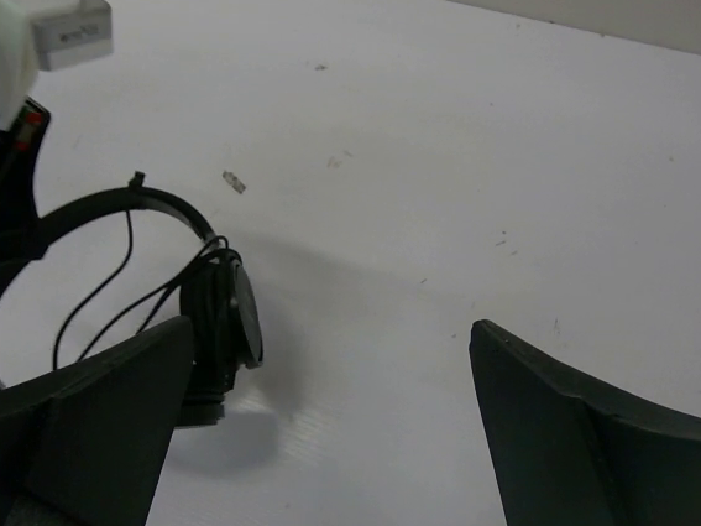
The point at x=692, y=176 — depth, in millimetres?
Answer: 467 millimetres
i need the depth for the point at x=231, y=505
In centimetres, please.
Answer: 35.3 centimetres
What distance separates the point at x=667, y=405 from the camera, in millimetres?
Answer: 379 millimetres
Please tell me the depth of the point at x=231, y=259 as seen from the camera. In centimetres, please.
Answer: 29.3 centimetres
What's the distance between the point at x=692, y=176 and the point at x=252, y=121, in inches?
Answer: 17.2 inches
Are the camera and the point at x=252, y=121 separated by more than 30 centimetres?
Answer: yes
